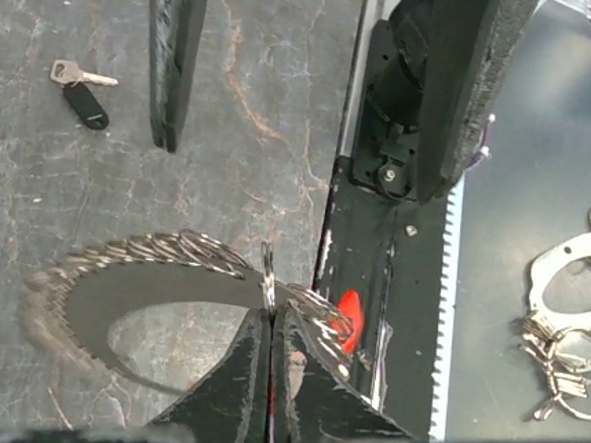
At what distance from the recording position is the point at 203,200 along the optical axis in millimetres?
488

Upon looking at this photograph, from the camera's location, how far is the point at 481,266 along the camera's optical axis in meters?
0.554

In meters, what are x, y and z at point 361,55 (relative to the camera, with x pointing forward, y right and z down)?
(0.607, 0.066, -0.167)

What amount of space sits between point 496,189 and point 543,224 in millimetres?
60

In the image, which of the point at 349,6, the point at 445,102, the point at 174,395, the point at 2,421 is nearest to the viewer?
the point at 445,102

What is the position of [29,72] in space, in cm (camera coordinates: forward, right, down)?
(48.0, -21.6, -12.1)

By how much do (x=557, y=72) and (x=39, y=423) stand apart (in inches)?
25.39

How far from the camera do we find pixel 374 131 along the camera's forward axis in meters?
0.561

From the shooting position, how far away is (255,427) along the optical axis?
3.06 inches

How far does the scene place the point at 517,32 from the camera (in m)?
0.111

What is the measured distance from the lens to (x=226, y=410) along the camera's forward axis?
0.083 metres

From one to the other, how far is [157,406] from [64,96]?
25.8cm

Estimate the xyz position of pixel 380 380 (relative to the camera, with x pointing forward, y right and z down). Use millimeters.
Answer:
(474, 68, 128)

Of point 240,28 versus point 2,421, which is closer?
point 2,421

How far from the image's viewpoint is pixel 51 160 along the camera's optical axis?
457 mm

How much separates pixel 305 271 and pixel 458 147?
14.94 inches

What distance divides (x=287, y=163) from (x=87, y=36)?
20.3 cm

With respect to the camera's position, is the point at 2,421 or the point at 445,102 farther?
the point at 2,421

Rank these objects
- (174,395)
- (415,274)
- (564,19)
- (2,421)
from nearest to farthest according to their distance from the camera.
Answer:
(2,421), (174,395), (415,274), (564,19)

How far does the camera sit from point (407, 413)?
0.470 metres

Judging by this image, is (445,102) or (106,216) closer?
(445,102)

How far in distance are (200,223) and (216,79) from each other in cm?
14.3

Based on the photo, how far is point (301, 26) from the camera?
23.54 inches
